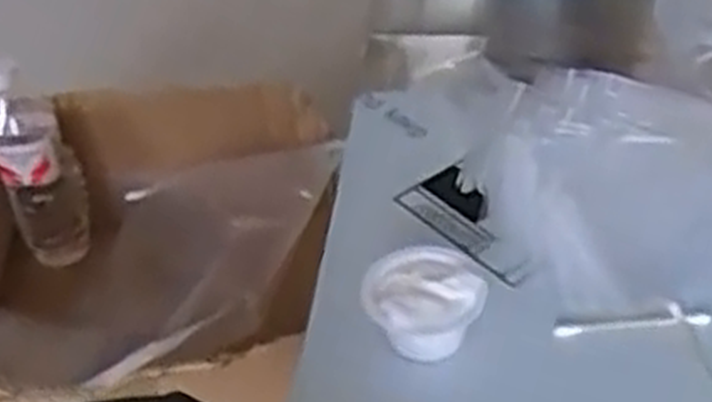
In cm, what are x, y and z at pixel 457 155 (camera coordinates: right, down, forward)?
(5.6, -2.5, 62.7)

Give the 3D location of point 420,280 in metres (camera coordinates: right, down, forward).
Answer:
(0.029, 0.035, 0.511)

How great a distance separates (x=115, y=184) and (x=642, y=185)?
0.783 meters

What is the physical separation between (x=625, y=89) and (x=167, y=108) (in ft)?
2.319

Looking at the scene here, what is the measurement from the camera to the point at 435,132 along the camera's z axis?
64.0 cm

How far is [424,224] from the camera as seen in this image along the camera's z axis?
590 millimetres

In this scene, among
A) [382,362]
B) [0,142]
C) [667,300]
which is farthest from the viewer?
[0,142]

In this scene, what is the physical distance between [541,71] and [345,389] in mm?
214

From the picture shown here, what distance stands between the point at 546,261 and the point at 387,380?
109mm

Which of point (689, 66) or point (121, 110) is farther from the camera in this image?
point (121, 110)

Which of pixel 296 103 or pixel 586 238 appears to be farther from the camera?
pixel 296 103

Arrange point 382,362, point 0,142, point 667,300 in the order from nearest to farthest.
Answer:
point 667,300, point 382,362, point 0,142

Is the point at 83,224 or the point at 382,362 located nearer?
the point at 382,362

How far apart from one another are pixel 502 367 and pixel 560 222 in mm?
78

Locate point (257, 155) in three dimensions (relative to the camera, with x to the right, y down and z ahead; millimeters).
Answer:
(-99, -46, 1196)

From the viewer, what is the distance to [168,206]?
121.6 centimetres

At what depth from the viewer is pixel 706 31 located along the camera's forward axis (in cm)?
57.6

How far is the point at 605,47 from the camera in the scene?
2.391ft

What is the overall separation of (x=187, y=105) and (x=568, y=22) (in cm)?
57.1

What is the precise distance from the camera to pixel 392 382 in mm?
596

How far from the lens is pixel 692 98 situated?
62.2 centimetres

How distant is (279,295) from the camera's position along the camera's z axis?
1073 millimetres

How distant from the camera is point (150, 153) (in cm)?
124.1
